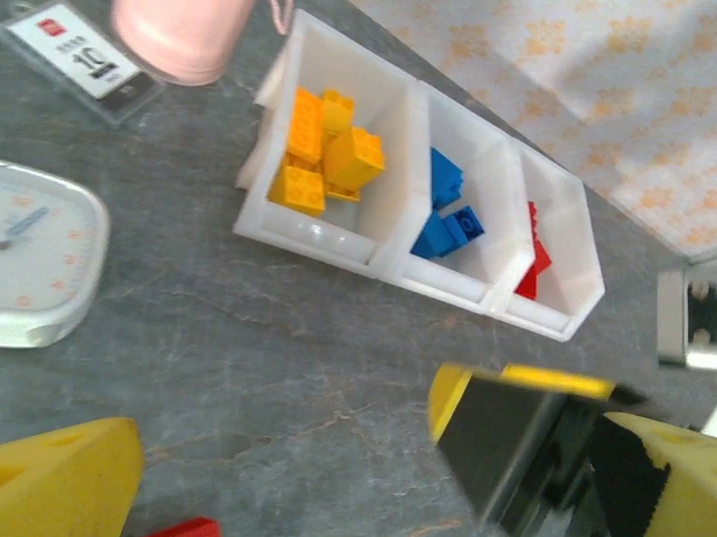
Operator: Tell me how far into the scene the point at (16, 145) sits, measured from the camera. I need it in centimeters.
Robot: Close to 28.1 cm.
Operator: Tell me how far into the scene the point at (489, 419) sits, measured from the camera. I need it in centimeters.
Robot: Close to 18.0 cm.
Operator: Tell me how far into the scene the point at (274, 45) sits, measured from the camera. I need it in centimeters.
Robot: Close to 43.9 cm.
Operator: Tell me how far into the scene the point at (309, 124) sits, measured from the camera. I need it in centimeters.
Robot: Close to 37.5 cm.
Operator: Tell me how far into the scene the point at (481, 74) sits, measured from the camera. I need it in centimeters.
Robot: Close to 62.0 cm.
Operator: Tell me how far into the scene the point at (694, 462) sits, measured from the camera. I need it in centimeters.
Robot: Close to 6.9 cm.
